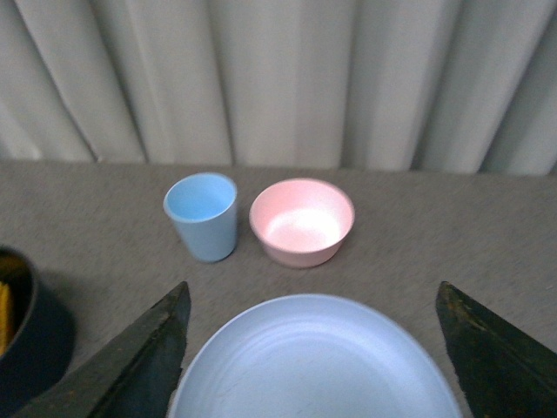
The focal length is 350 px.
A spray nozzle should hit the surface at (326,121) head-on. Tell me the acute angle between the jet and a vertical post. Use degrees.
85

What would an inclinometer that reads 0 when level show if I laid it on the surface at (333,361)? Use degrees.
3

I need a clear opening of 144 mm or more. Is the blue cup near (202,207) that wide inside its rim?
no

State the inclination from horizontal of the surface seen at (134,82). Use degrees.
89

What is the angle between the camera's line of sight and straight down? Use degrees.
48

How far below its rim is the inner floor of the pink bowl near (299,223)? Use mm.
47

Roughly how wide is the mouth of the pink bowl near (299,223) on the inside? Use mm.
114

